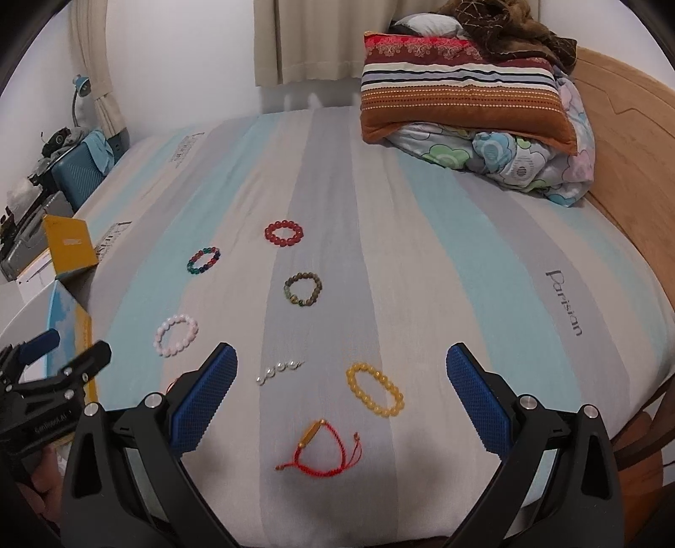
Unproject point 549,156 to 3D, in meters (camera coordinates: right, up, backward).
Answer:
(0.562, 0.325, -0.492)

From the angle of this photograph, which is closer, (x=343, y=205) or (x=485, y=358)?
(x=485, y=358)

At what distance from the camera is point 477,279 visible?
15.37 inches

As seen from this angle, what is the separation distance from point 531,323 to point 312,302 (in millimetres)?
340

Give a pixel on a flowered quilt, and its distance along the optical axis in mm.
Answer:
(506,160), 549 mm

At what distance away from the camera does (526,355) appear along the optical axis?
291 mm

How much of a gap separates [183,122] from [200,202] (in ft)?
2.73

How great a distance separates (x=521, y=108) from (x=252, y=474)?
2.898 feet

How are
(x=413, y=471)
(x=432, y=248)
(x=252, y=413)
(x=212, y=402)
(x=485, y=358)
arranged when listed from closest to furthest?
(x=212, y=402)
(x=413, y=471)
(x=252, y=413)
(x=485, y=358)
(x=432, y=248)

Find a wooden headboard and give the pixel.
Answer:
(624, 168)

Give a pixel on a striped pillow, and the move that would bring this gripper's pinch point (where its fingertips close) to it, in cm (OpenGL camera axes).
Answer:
[459, 100], offset (30.8, 50.6, -40.6)

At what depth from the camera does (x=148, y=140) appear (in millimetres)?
898

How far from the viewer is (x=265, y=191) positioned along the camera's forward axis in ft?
1.95

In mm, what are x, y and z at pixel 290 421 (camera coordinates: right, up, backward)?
(-61, -166, -255)

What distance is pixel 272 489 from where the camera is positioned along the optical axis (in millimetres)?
200

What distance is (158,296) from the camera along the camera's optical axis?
369 mm

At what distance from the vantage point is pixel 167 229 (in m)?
0.50

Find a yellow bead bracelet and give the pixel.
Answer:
[375,389]

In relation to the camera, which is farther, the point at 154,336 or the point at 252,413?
the point at 154,336

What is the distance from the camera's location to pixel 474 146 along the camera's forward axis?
0.62 meters

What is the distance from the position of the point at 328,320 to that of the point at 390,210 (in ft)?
0.96
